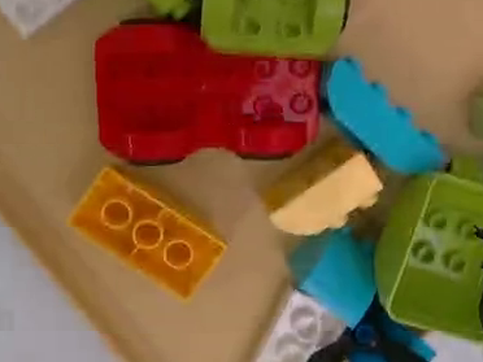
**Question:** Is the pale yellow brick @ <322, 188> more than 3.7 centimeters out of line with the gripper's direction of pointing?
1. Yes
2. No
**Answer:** 1

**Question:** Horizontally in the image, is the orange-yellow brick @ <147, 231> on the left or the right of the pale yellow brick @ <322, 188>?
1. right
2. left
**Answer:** 2

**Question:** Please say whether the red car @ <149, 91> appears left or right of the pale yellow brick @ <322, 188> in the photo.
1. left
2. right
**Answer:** 1

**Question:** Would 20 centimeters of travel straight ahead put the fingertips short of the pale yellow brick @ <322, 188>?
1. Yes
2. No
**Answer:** 2

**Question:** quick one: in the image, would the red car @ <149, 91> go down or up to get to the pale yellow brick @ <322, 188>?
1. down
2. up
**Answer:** 1

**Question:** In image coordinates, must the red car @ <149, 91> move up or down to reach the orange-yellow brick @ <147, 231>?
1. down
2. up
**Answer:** 1

